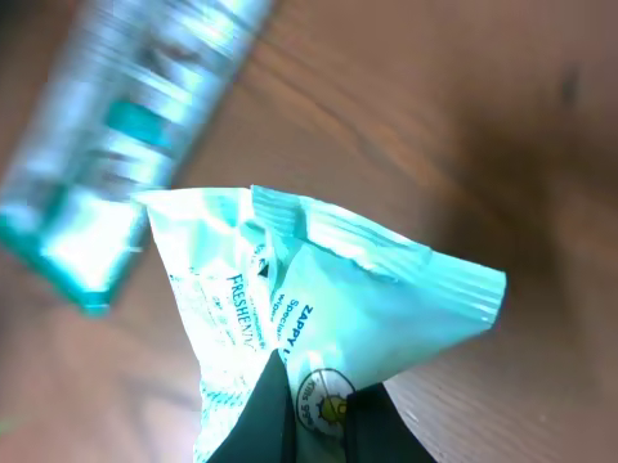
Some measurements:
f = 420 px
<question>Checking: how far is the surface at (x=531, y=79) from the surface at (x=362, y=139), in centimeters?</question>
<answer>9.5 cm</answer>
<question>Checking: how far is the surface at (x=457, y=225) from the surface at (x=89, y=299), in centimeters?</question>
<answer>25.2 cm</answer>
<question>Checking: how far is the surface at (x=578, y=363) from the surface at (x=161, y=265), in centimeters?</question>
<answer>25.4 cm</answer>
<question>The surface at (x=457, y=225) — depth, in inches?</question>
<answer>9.0 in</answer>
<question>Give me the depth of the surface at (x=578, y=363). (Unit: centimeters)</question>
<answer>20.4 cm</answer>
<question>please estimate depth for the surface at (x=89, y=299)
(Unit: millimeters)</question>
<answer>296 mm</answer>
